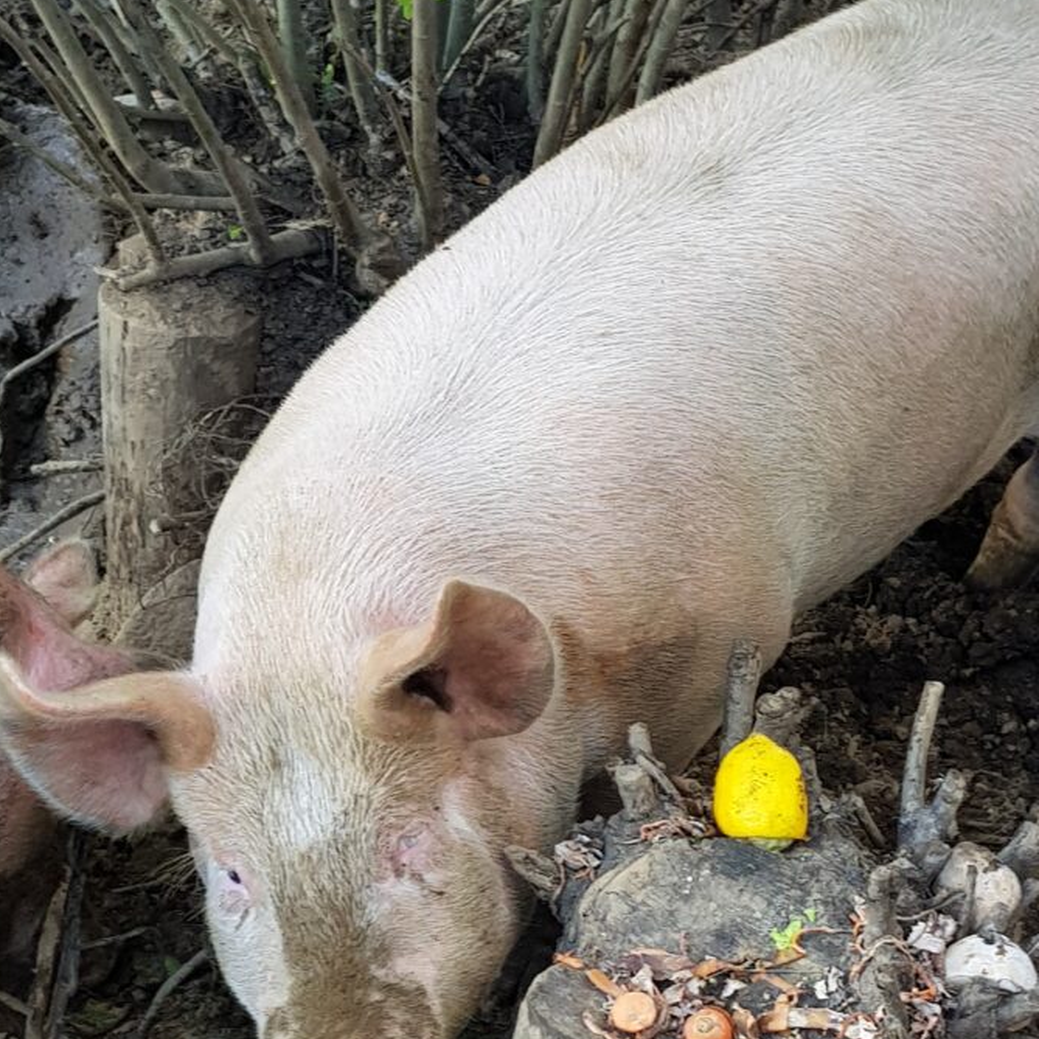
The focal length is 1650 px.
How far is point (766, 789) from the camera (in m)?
2.35
